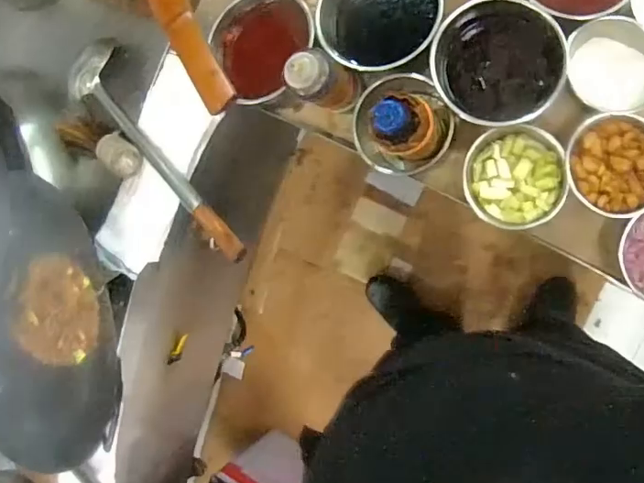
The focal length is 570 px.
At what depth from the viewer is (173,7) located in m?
0.558

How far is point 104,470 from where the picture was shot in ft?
3.026

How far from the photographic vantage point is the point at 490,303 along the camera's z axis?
1.394 m

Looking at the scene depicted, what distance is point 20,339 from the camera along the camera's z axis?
2.734 feet

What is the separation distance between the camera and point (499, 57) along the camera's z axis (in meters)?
0.614

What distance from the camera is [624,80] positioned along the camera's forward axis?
23.47 inches

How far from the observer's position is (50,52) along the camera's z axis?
0.928 m
